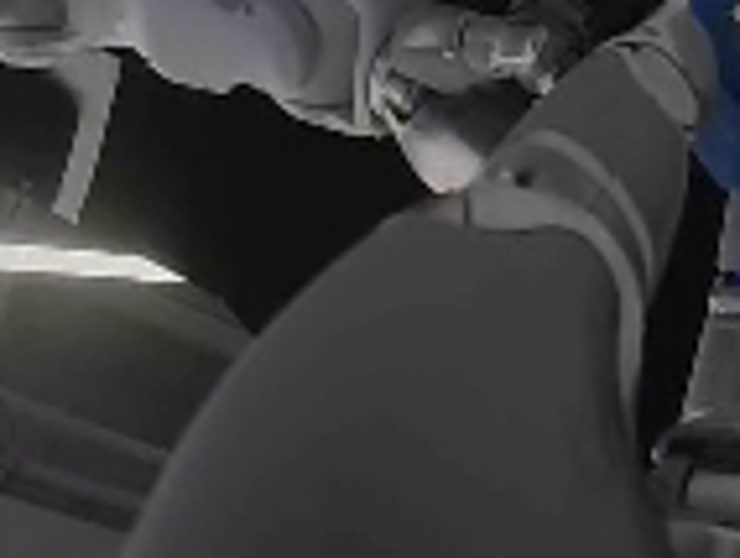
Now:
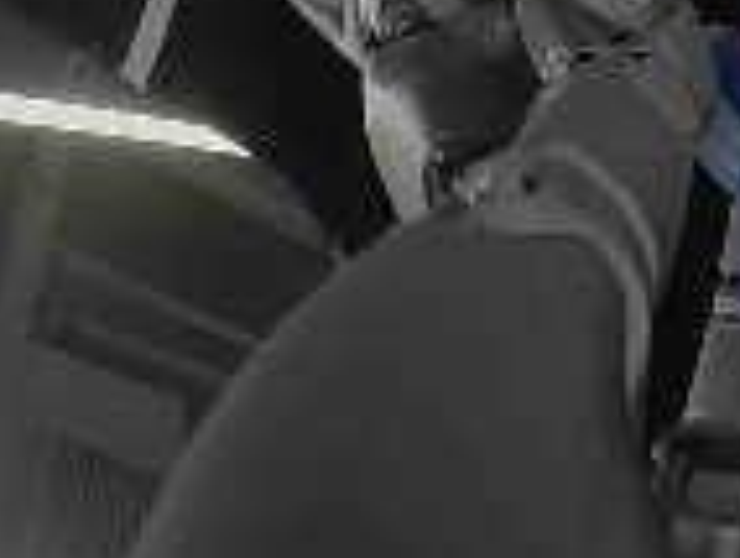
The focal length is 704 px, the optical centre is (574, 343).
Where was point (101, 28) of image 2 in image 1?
[31, 166]
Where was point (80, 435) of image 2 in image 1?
out of view
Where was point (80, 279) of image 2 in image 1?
[23, 421]
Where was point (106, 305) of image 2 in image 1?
[51, 445]
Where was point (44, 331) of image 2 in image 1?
out of view
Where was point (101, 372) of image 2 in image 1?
[49, 514]
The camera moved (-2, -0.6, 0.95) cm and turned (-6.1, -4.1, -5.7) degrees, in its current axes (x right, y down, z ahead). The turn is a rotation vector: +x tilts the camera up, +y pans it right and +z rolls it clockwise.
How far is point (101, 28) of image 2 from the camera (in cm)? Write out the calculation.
Same point in image 1: (31, 166)
Lens distortion: too large to triangulate
Depth ≈ 109.5 cm
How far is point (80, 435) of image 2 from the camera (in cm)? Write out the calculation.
Same point in image 1: out of view, so can't triangulate
Depth ≈ 201.9 cm
